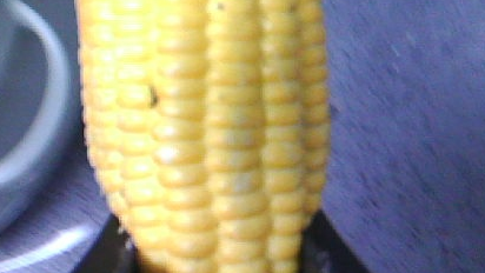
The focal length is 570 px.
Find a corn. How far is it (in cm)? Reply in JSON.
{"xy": [200, 6], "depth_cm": 8.2}
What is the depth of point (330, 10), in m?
0.330
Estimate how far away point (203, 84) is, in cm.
8.3
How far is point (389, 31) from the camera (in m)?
0.324
